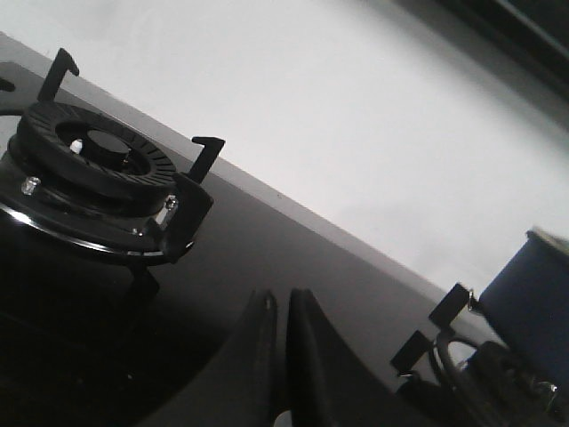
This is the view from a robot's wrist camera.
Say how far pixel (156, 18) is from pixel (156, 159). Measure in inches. about 10.2 inches
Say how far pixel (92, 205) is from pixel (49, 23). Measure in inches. about 14.0 inches
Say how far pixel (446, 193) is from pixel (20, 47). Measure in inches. about 22.4 inches
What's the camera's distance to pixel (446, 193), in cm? about 62.6 centimetres
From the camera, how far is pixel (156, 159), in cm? about 33.7 centimetres
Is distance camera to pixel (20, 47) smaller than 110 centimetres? yes
